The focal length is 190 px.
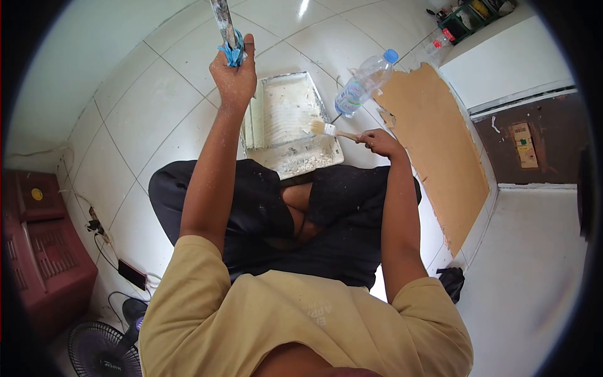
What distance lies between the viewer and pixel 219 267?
28.7cm

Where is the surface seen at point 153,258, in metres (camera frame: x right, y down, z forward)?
(-0.529, 0.239, 0.530)

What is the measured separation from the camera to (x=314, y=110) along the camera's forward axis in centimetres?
60.7

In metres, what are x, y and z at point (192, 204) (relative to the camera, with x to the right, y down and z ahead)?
(-0.188, 0.020, 0.306)

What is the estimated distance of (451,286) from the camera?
715 mm

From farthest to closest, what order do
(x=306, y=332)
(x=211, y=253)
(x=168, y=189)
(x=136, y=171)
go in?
(x=136, y=171) > (x=168, y=189) > (x=211, y=253) > (x=306, y=332)

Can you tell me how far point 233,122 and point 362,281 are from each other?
1.576 ft

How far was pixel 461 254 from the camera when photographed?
80.2 cm

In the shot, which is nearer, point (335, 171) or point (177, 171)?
point (177, 171)

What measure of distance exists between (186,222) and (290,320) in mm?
241

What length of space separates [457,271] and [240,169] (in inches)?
47.06

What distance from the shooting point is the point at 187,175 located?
1.166ft

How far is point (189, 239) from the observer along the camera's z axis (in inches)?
11.26

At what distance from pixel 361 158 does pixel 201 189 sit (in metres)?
0.54

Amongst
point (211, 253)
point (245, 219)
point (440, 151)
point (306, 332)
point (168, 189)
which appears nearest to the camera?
point (306, 332)

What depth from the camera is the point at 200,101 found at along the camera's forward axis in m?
0.57

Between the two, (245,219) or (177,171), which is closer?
(177,171)

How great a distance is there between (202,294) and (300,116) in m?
0.56

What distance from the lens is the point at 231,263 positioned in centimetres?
41.3

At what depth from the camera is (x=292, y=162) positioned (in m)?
0.62

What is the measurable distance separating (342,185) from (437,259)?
29.75 inches

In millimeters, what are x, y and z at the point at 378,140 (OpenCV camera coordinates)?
(216, -143, 478)

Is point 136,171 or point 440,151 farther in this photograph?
point 440,151
